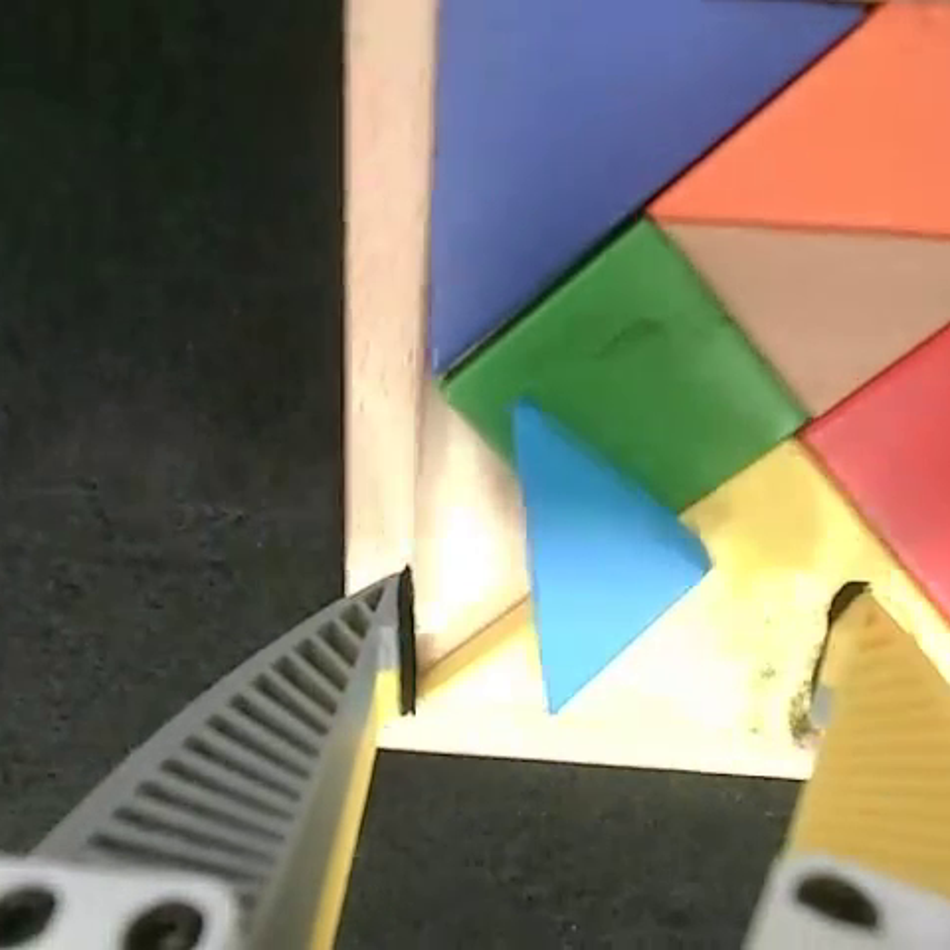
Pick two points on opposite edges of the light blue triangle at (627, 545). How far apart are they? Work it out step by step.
True size ≈ 2.3 cm
Endpoints: (529, 557), (696, 537)
Size in pixels = √((696 − 529)² + (557 − 537)²) = 168 px
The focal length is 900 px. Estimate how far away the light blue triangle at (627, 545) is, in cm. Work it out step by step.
Distance from the camera = focal length × true size ÷ size in pixels = 900 × 2.3 ÷ 168 = 12.3 cm
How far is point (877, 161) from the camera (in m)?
0.104
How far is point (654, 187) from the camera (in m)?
0.107
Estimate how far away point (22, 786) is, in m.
0.161
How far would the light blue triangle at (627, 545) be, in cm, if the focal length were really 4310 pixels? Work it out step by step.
Distance from the camera = focal length × true size ÷ size in pixels = 4310 × 2.3 ÷ 168 = 59.0 cm
